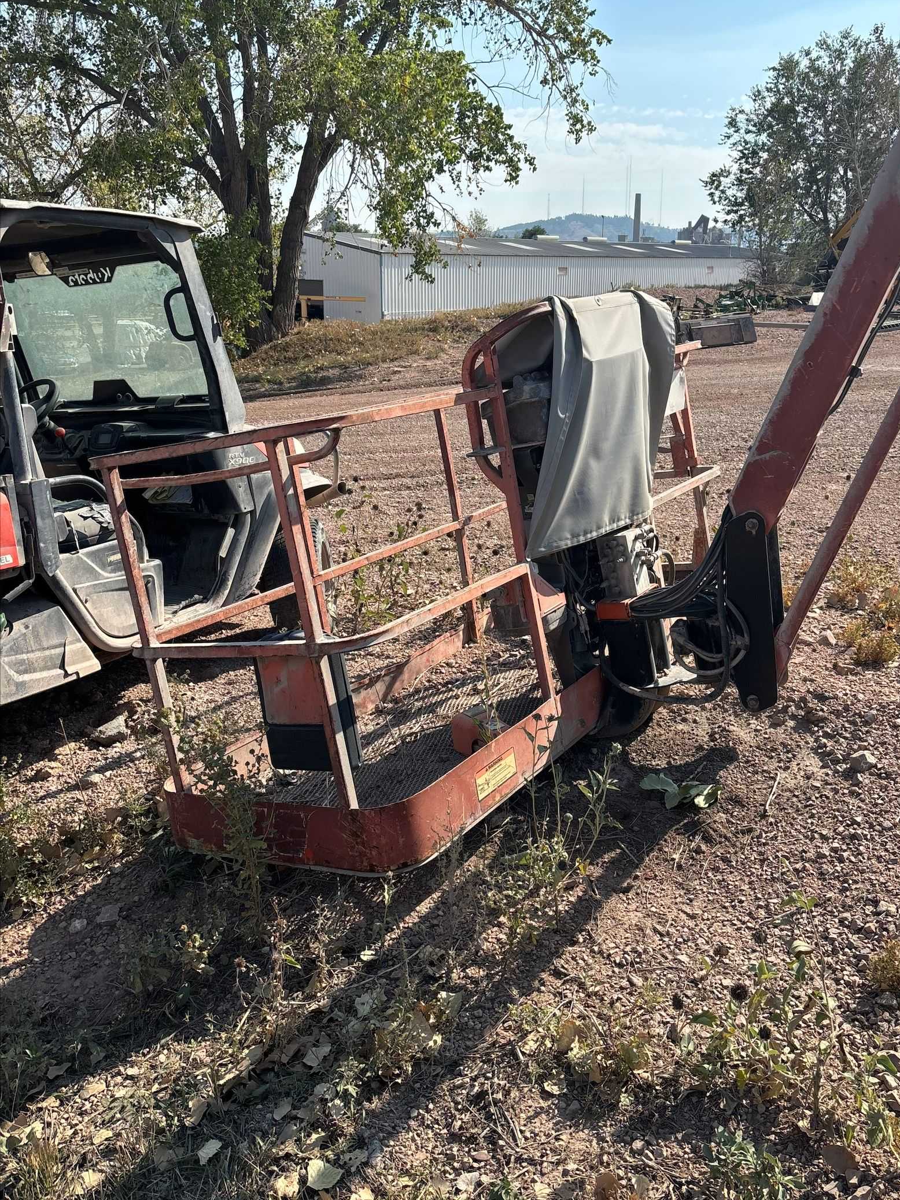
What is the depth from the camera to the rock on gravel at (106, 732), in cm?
524.6
